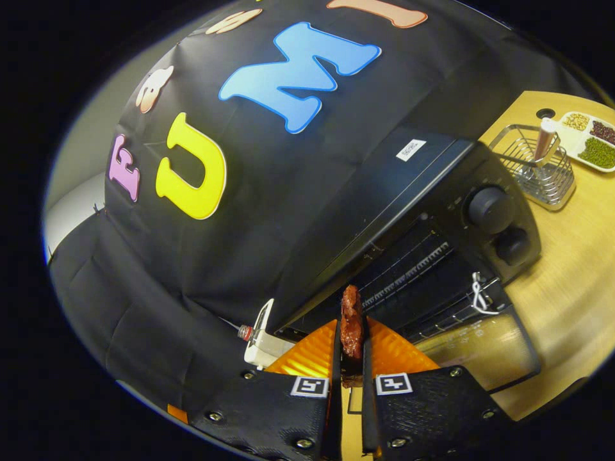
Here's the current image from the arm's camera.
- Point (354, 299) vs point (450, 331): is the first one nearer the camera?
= Yes
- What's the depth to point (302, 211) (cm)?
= 55.5
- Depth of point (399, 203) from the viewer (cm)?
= 13.4
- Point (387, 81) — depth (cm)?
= 31.3
